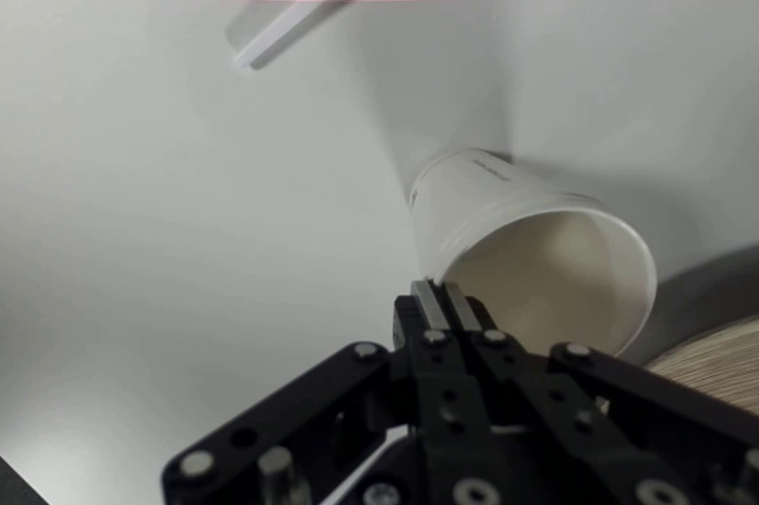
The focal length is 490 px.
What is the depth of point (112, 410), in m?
0.36
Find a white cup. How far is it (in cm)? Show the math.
Position in the image: (538, 278)
Edge pixels: (421, 173), (639, 330)
Size in the image = sqrt((639 - 421)^2 + (330 - 173)^2) = 269 px
Physical size: about 11.6 cm
Depth = focal length * physical size / size in the image = 490 * 11.6 / 269 = 21.1 cm
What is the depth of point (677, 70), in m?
0.22
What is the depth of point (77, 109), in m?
0.24
